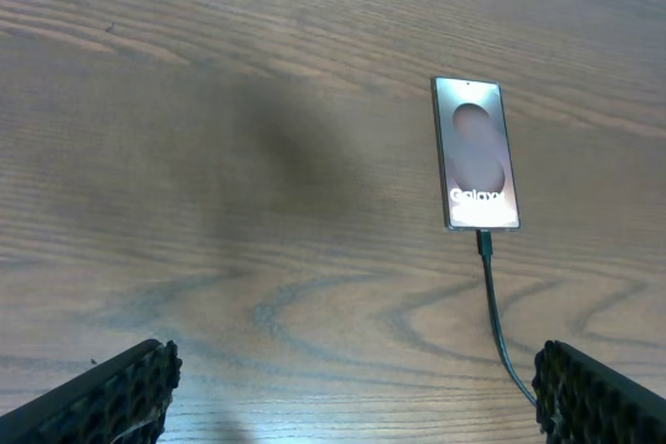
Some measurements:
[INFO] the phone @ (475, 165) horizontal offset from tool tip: Right 11.9cm
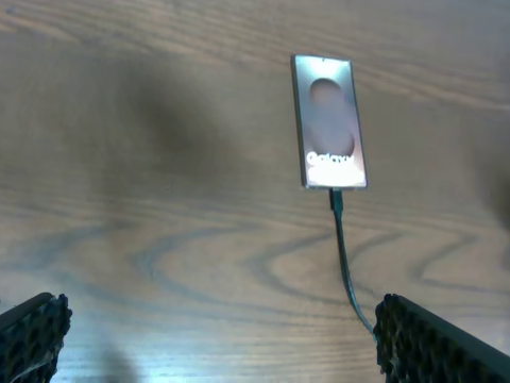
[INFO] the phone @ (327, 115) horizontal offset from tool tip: Right 12.2cm
